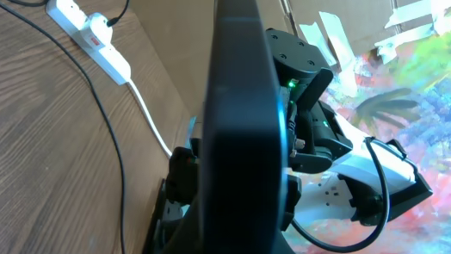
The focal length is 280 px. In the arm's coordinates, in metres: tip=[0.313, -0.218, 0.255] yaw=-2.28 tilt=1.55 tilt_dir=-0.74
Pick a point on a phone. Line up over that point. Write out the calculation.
Phone: pixel (239, 105)
Spot straight below the gripper: left of the picture
Offset right in the picture ~ -0.044 m (measured in the arm's xy plane; from this camera angle, the point appears right of the landing spot)
Offset up in the picture ~ -0.022 m
Picture right, in the arm's axes = (cos(yaw), sin(yaw)) = (cos(-2.28), sin(-2.28)) = (-0.651, -0.759)
Picture up, in the arm's axes = (-sin(yaw), cos(yaw)) = (0.759, -0.651)
Move = offset right * picture right + offset up * picture up = -0.044 * (-0.651, -0.759) + (-0.022) * (0.759, -0.651) = (0.012, 0.048) m
Target = tip + move = (0.313, -0.218) + (0.012, 0.048) = (0.325, -0.170) m
Distance to move = sqrt(0.012**2 + 0.048**2) = 0.049 m
Lined up before the move (within 0.02 m)? 0.049 >= 0.02, so no
